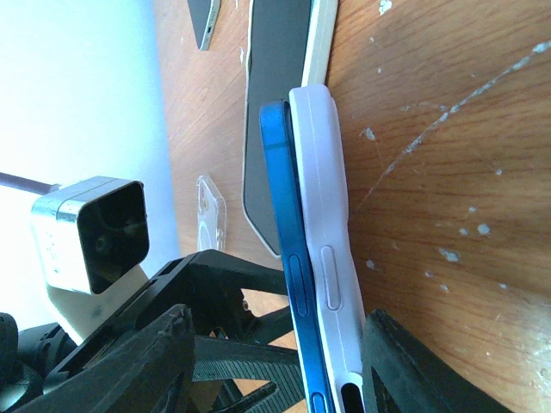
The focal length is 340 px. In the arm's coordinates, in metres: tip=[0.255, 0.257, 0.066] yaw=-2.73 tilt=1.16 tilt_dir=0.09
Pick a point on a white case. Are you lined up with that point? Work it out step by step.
White case: pixel (331, 258)
Spot straight below the gripper: (298, 315)
Error right in the image ≈ 0.008 m
Error up in the image ≈ 0.018 m
Image right, in the arm's axes = (cos(yaw), sin(yaw)) = (cos(-2.73), sin(-2.73)) = (-0.916, -0.400)
Image up, in the arm's axes = (-sin(yaw), cos(yaw)) = (0.400, -0.916)
Move = error right × image right + error up × image up = 0.008 × (-0.916, -0.400) + 0.018 × (0.400, -0.916) = (0.000, -0.020) m
Goal = tip + move = (0.255, 0.257) + (0.000, -0.020) = (0.255, 0.237) m
Length of the move = √(0.000² + (-0.020)²) = 0.02000 m
Lined up (within 0.02 m)? 0.02000 ≥ 0.02, so no
